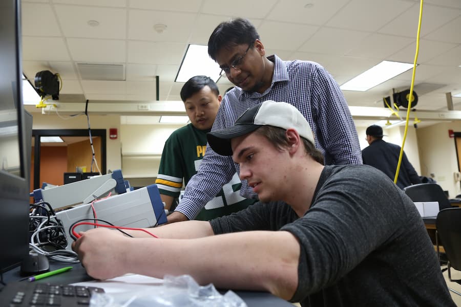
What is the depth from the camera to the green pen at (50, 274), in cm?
67.5
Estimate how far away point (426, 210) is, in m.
2.430
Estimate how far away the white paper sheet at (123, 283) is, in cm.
55.9
